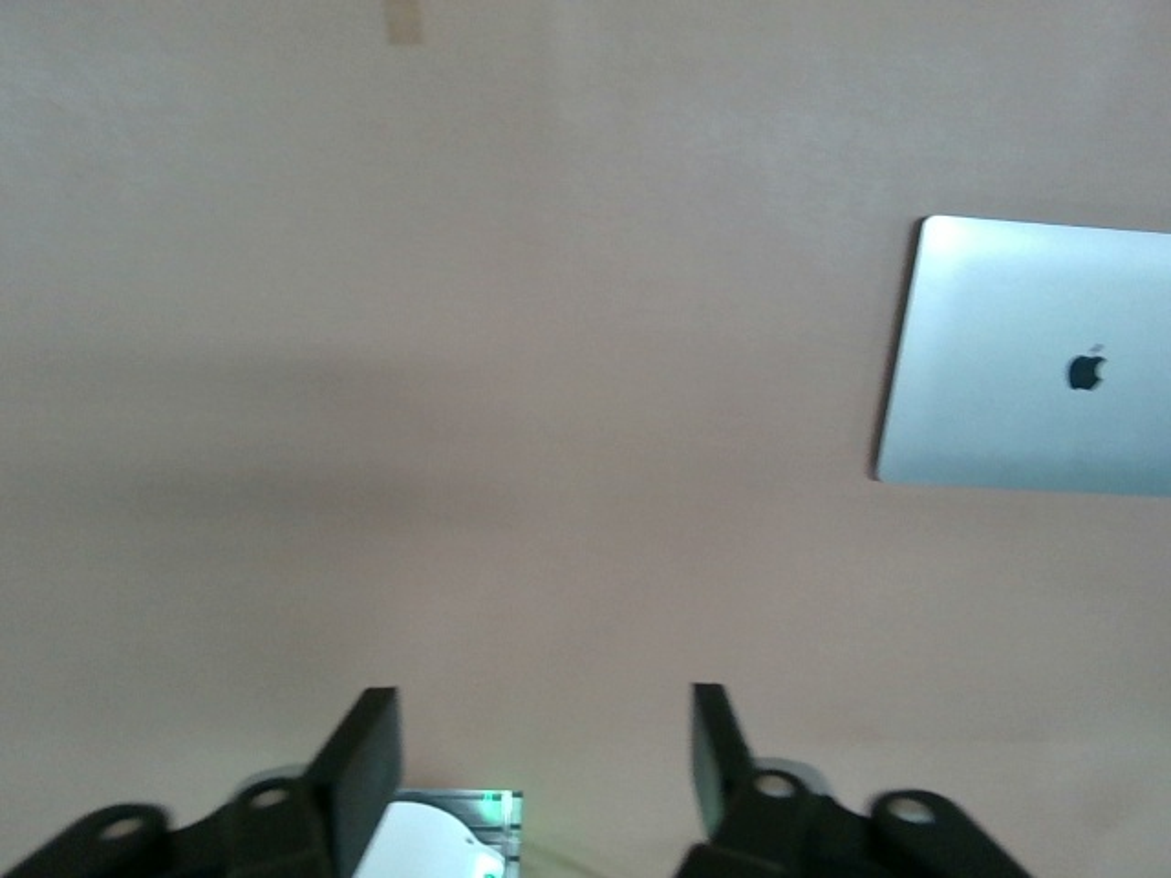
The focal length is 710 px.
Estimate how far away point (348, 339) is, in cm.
53.6
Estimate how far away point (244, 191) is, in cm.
50.2
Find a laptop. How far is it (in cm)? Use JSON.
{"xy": [1031, 383], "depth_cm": 56.4}
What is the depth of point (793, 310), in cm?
54.5
